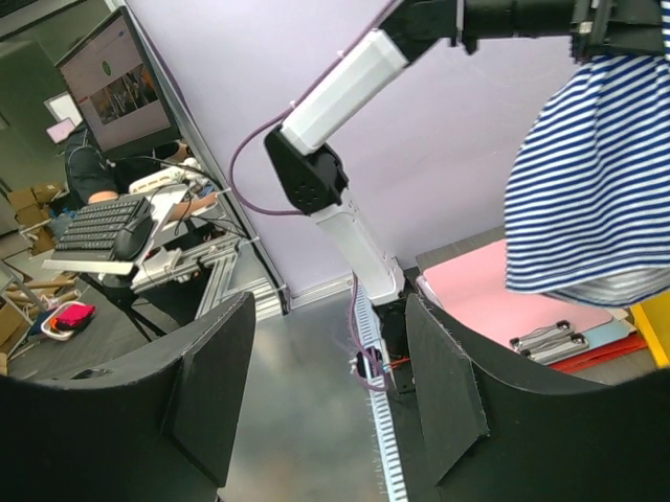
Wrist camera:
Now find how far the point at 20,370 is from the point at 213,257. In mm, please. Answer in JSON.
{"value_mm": 2785}
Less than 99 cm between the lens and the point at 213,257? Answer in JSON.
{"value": false}
